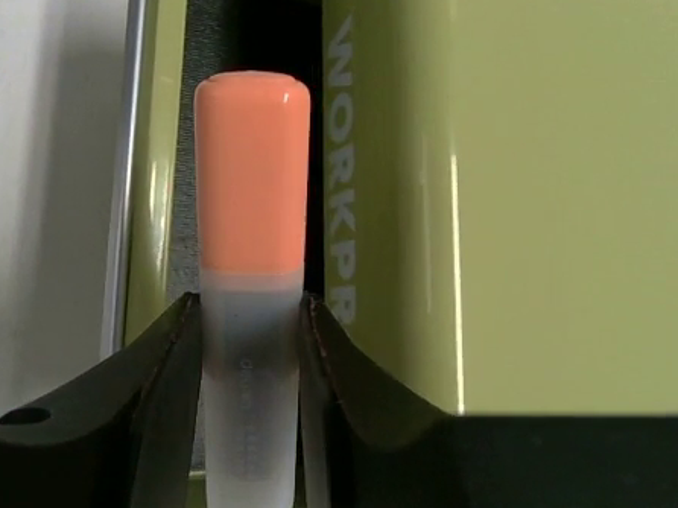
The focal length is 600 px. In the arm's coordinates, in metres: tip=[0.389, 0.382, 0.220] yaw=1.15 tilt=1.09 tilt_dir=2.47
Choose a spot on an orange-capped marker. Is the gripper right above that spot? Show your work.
Orange-capped marker: at (251, 174)
Where the gripper would land: (251, 309)
Offset right in the image ≈ -0.013 m
Offset up in the image ≈ 0.026 m
Image right, in the arm's axes = (cos(yaw), sin(yaw)) = (cos(1.15), sin(1.15)) = (0.408, 0.913)
Image up, in the arm's axes = (-sin(yaw), cos(yaw)) = (-0.913, 0.408)
Move = offset right × image right + offset up × image up = -0.013 × (0.408, 0.913) + 0.026 × (-0.913, 0.408) = (-0.029, -0.001) m
Goal = tip + move = (0.389, 0.382) + (-0.029, -0.001) = (0.360, 0.381) m
Distance to move = √((-0.029)² + (-0.001)²) = 0.029 m
Lined up (within 0.02 m)? 0.029 ≥ 0.02, so no
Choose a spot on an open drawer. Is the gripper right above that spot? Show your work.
Open drawer: at (163, 98)
Where the gripper would land: (251, 309)
Offset right in the image ≈ -0.010 m
Offset up in the image ≈ 0.074 m
Image right, in the arm's axes = (cos(yaw), sin(yaw)) = (cos(1.15), sin(1.15)) = (0.408, 0.913)
Image up, in the arm's axes = (-sin(yaw), cos(yaw)) = (-0.913, 0.408)
Move = offset right × image right + offset up × image up = -0.010 × (0.408, 0.913) + 0.074 × (-0.913, 0.408) = (-0.072, 0.021) m
Goal = tip + move = (0.389, 0.382) + (-0.072, 0.021) = (0.317, 0.403) m
Distance to move = √((-0.072)² + 0.021²) = 0.075 m
Lined up (within 0.02 m)? 0.075 ≥ 0.02, so no
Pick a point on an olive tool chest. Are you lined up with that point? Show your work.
Olive tool chest: at (551, 143)
Where the gripper would land: (251, 309)
Offset right in the image ≈ 0.101 m
Offset up in the image ≈ 0.055 m
Image right, in the arm's axes = (cos(yaw), sin(yaw)) = (cos(1.15), sin(1.15)) = (0.408, 0.913)
Image up, in the arm's axes = (-sin(yaw), cos(yaw)) = (-0.913, 0.408)
Move = offset right × image right + offset up × image up = 0.101 × (0.408, 0.913) + 0.055 × (-0.913, 0.408) = (-0.009, 0.115) m
Goal = tip + move = (0.389, 0.382) + (-0.009, 0.115) = (0.380, 0.497) m
Distance to move = √((-0.009)² + 0.115²) = 0.115 m
Lined up (within 0.02 m)? 0.115 ≥ 0.02, so no
